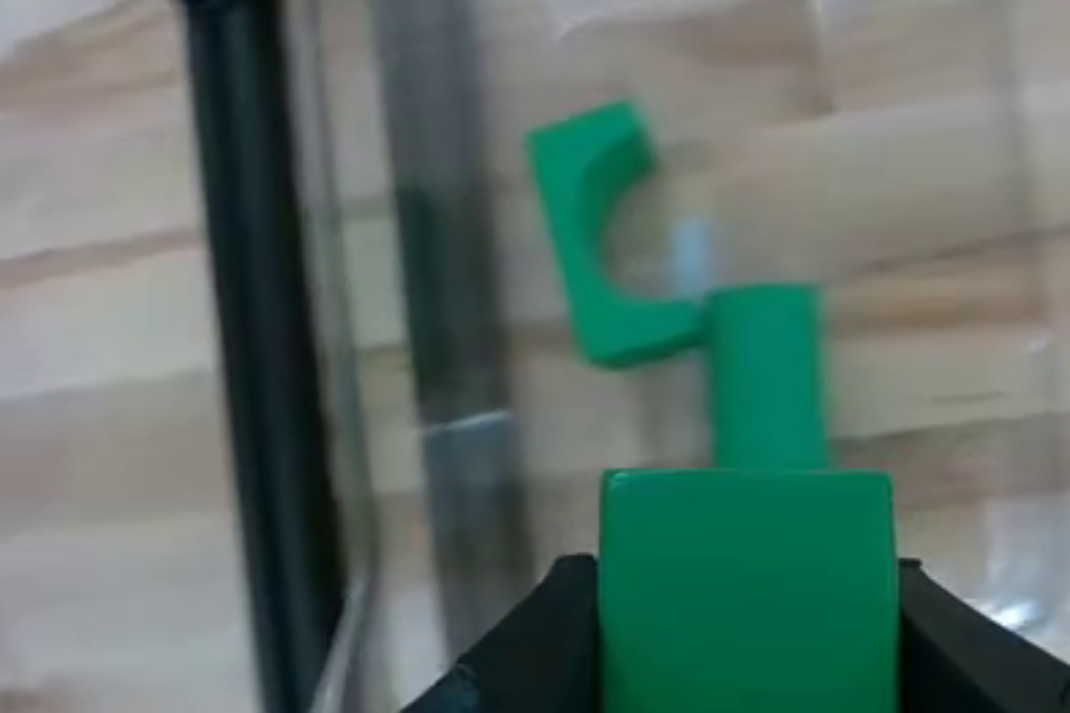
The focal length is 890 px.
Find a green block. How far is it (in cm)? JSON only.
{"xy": [747, 553], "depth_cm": 8.5}
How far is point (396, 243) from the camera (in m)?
0.251
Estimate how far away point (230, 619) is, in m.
0.263
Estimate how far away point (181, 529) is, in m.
0.266
